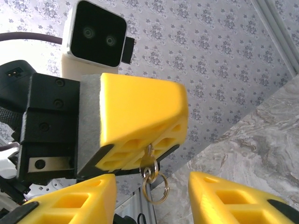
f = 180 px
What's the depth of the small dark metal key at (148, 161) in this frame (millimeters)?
103
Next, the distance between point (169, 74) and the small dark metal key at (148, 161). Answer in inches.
22.9
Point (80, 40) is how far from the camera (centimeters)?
13.4
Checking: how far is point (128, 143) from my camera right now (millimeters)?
87
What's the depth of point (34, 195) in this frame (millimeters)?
394
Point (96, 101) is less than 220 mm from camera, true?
yes
